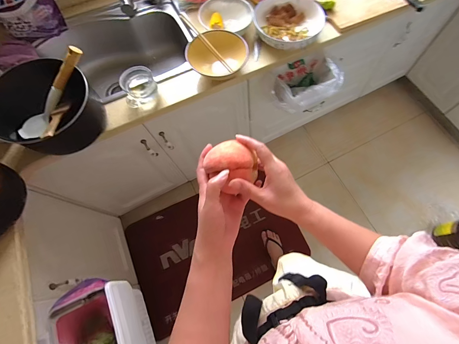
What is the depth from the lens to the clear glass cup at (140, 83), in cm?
72.4
